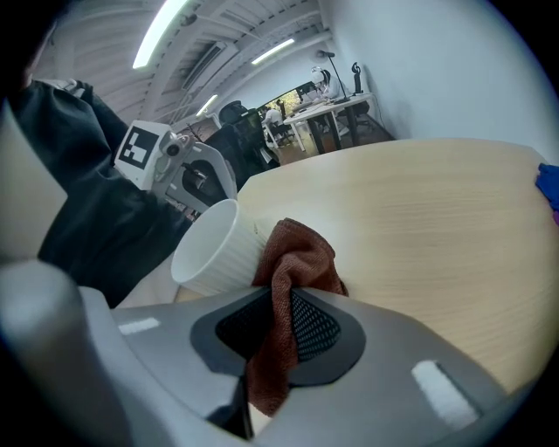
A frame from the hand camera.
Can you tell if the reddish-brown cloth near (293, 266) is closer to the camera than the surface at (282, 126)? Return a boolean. True
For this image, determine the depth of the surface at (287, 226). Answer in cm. Maybe 12.0 centimeters.
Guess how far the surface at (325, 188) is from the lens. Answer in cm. About 22.7 centimeters from the camera.
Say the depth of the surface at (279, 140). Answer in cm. About 357.9 centimeters.
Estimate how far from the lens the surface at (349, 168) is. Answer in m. Approximately 0.230 meters.
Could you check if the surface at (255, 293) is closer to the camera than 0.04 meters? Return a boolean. False
